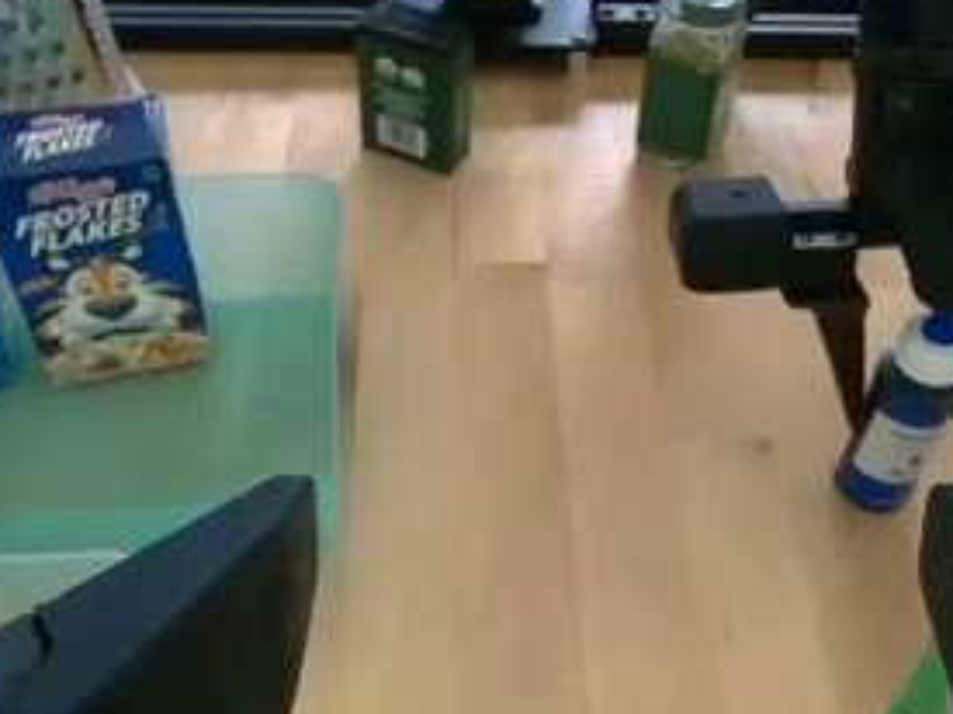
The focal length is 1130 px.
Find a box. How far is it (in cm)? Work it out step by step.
Pixel: (74, 164)
Edges: (3, 259), (182, 220)
Size in the image = √((182 − 3)² + (259 − 220)²) = 183 px
Physical size ≈ 7.3 cm
Depth = focal length × physical size / size in the image = 1130 × 7.3 / 183 = 45.1 cm
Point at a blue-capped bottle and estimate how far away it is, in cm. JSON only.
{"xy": [930, 358], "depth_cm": 42.2}
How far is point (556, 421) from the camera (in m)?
0.51
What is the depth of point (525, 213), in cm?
60.8
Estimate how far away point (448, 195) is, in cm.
61.7
